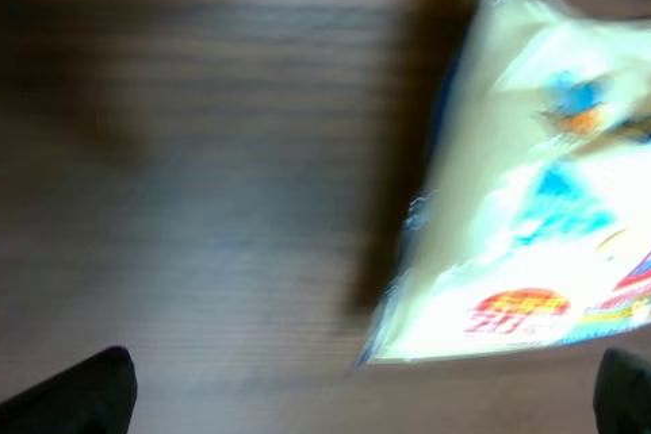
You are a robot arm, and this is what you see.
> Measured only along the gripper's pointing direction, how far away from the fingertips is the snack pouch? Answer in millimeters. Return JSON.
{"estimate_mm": 48}
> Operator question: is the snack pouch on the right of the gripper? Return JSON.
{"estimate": true}
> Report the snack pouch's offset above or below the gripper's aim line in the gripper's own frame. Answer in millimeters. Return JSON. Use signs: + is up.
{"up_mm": 11}
